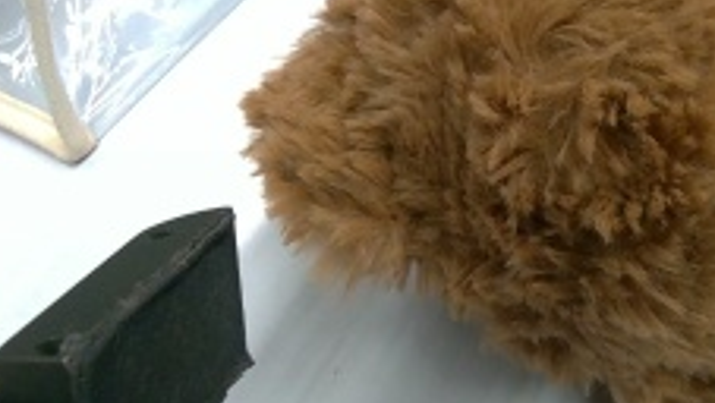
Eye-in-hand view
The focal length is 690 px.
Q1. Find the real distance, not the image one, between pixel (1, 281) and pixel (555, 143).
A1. roughly 7.6in

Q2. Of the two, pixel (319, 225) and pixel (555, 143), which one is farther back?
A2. pixel (319, 225)

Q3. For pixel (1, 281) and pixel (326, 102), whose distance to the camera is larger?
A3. pixel (1, 281)

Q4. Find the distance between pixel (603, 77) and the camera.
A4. roughly 3.4in

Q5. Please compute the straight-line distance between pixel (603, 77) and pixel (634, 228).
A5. roughly 0.8in

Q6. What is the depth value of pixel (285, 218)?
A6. roughly 5.0in

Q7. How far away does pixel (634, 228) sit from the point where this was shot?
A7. roughly 3.3in

